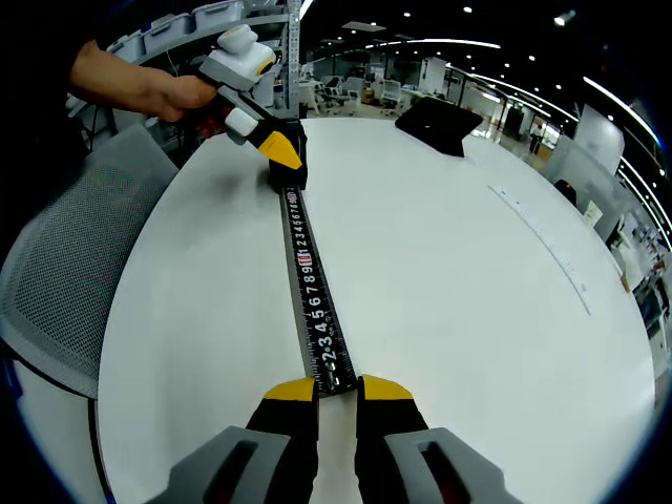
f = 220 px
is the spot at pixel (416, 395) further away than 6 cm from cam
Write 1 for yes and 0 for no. 1
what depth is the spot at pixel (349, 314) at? Approx. 16.0 cm.
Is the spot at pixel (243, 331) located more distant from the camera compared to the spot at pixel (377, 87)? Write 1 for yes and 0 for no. 0
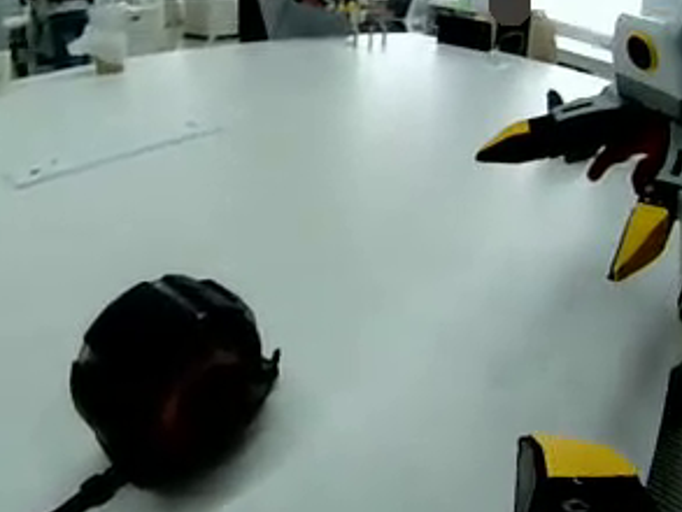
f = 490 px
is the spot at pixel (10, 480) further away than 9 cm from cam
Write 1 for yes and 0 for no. 1
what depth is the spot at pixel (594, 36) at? Approx. 434.0 cm.
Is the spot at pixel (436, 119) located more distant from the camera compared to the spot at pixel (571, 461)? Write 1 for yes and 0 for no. 1
